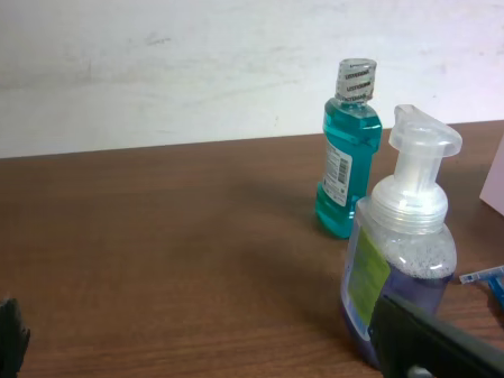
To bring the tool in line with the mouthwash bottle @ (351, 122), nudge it right.
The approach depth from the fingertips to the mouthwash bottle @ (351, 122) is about 10.0in.
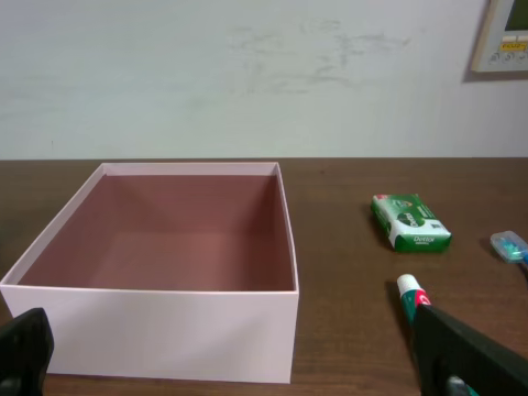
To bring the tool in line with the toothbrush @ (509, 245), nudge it right.
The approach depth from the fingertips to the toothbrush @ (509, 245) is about 9.7in.
